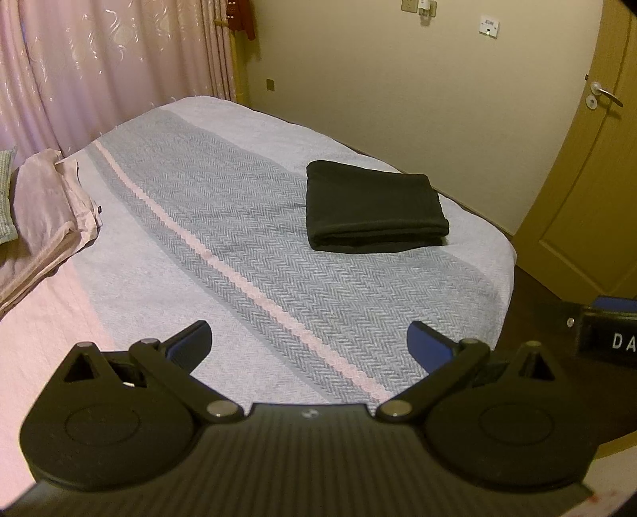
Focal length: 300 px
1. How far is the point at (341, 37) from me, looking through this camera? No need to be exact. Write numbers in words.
One hundred forty-one centimetres
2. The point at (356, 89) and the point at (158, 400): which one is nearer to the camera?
The point at (158, 400)
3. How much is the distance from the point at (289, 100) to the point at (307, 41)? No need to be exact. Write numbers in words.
Fifty-three centimetres
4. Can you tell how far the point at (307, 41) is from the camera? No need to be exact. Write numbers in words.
One hundred fifty-eight centimetres
